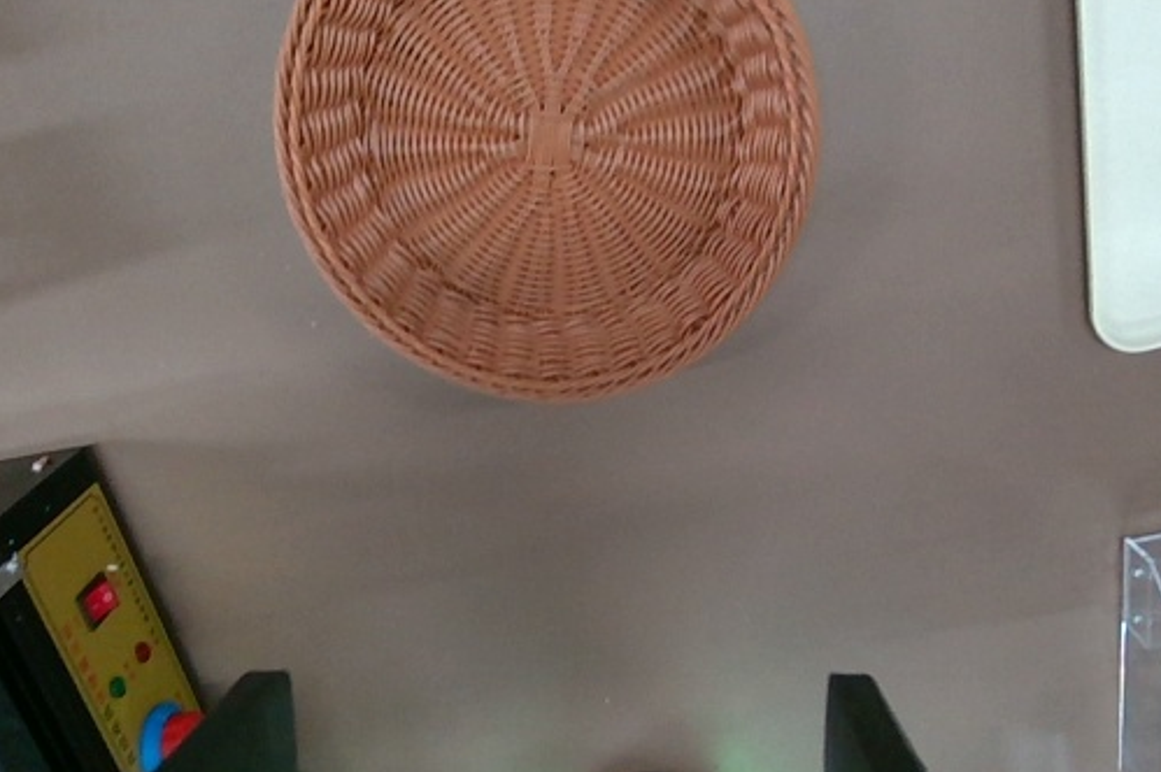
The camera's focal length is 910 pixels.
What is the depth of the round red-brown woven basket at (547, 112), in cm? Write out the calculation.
Real size ≈ 28.8 cm
Edge pixels: (275, 119), (817, 119)
Size in pixels = 817 - 275 = 542 px
Depth = focal length · real size / size in pixels = 910 · 28.8 / 542 = 48.4 cm
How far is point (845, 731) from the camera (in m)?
0.132
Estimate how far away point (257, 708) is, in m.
0.134
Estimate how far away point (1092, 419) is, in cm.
62.2
